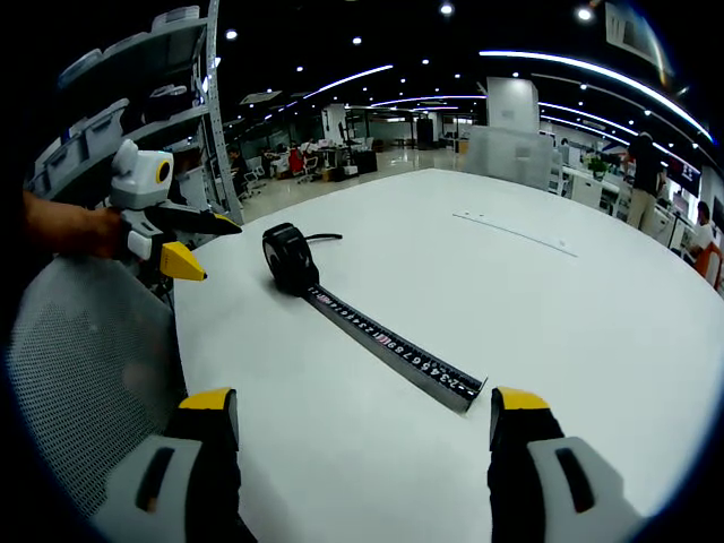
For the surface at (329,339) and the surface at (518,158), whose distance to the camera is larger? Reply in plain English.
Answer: That would be the surface at (518,158).
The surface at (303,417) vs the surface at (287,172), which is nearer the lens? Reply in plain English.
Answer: That's the surface at (303,417).
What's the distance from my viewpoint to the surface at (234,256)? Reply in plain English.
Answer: I'd say 0.444 meters.
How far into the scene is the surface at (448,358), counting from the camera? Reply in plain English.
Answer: Maybe 0.206 meters.
